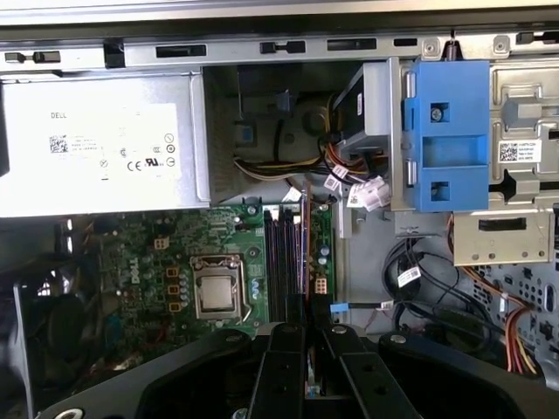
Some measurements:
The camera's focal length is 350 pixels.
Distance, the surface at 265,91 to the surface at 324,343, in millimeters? Roughly 143mm
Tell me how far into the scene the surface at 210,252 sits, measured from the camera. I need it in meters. Roughly 0.351m
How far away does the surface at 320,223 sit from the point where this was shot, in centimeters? Roughly 34.9cm
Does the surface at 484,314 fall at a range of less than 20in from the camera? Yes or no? Yes
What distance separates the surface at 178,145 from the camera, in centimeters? Roughly 19.9cm
